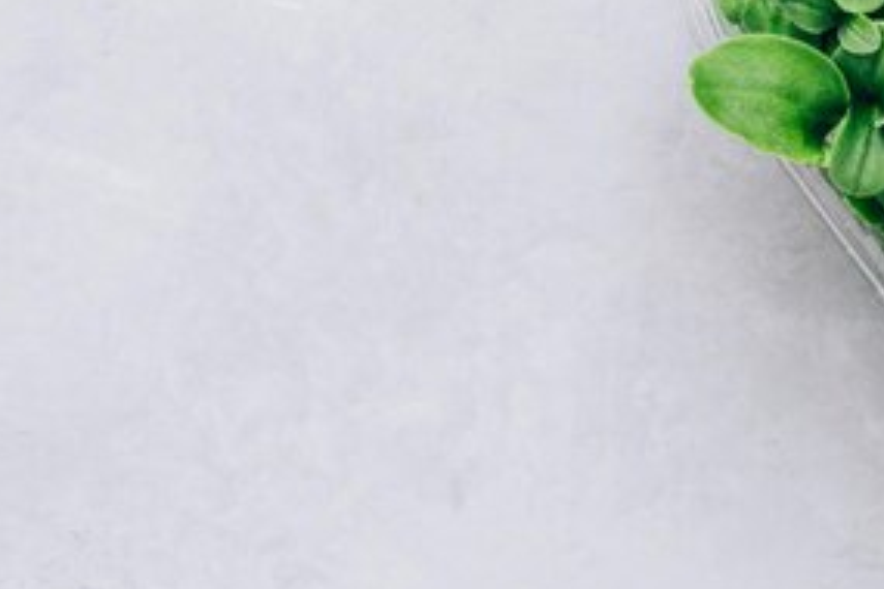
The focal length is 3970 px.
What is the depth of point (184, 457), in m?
0.77
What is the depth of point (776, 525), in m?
0.76
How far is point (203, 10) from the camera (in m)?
0.78
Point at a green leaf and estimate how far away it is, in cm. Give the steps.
Position in the image: (770, 94)
Edges: (690, 66), (842, 119)
Size in pixels = sqrt((842 - 690)^2 + (119 - 66)^2) = 161 px
True size: about 2.8 cm
Depth = focal length * true size / size in pixels = 3970 * 2.8 / 161 = 69.0 cm
